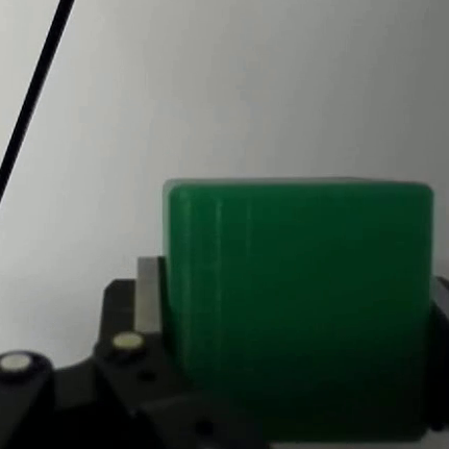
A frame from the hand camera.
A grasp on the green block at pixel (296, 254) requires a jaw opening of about 5.0 cm.
